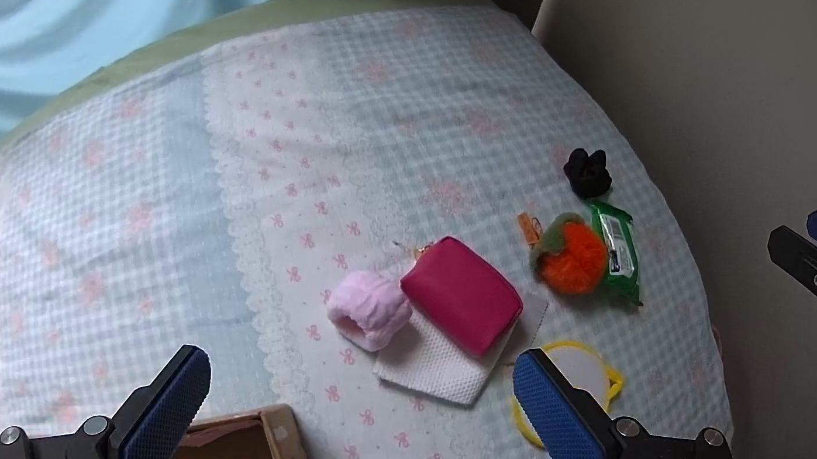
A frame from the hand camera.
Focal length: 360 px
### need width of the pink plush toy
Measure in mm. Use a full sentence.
From the image, the width of the pink plush toy is estimated at 64 mm.

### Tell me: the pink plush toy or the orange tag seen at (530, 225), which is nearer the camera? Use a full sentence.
Measured from the camera, the closer of the pink plush toy and the orange tag seen at (530, 225) is the pink plush toy.

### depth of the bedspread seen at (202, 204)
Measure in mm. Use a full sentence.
The estimated depth of the bedspread from the camera is 381 mm.

